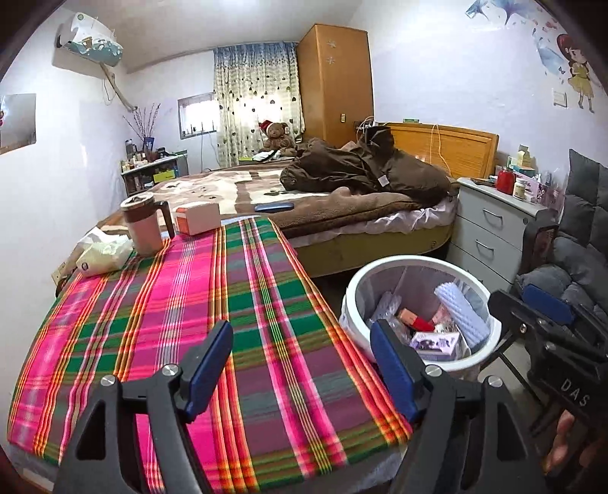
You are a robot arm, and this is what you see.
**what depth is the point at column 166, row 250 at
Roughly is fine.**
It's roughly 47 cm from the lens.

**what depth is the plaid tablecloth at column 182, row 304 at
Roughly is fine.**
It's roughly 32 cm from the lens.

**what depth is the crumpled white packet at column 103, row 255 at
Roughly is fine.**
It's roughly 38 cm from the lens.

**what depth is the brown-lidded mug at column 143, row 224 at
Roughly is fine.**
It's roughly 42 cm from the lens.

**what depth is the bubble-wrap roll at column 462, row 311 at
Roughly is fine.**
It's roughly 26 cm from the lens.

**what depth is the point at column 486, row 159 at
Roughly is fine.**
It's roughly 85 cm from the lens.

